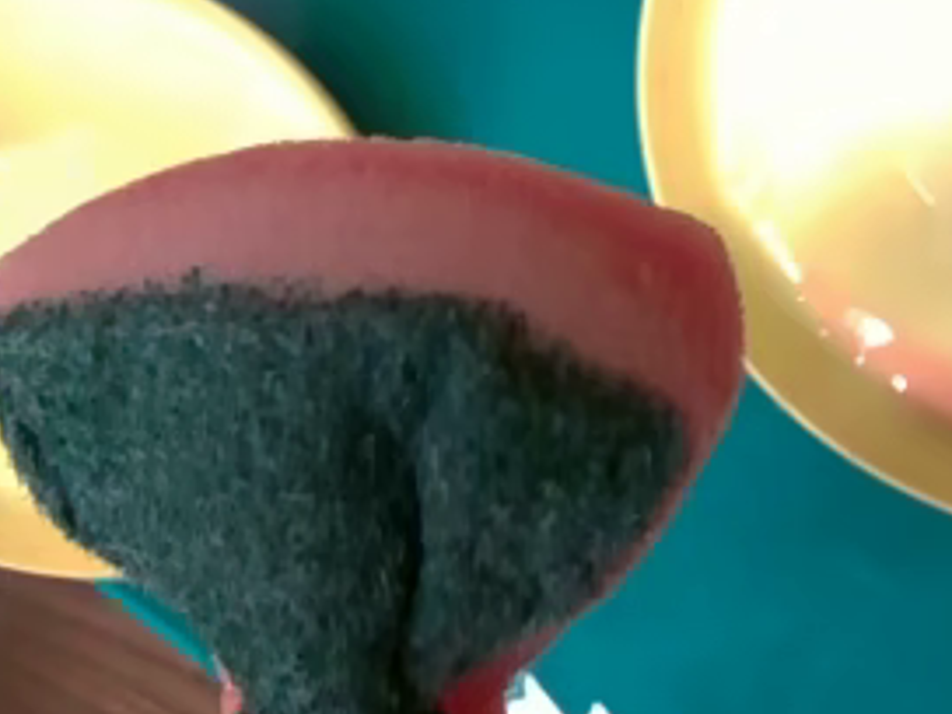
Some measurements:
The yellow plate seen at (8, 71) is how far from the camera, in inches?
From where the picture was taken, the yellow plate seen at (8, 71) is about 11.0 inches away.
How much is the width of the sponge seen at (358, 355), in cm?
The sponge seen at (358, 355) is roughly 4.3 centimeters across.
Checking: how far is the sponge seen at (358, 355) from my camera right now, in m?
From the lens, the sponge seen at (358, 355) is about 0.073 meters away.
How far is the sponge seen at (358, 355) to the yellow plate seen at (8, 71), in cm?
As the crow flies, the sponge seen at (358, 355) to the yellow plate seen at (8, 71) is 23.2 centimeters.
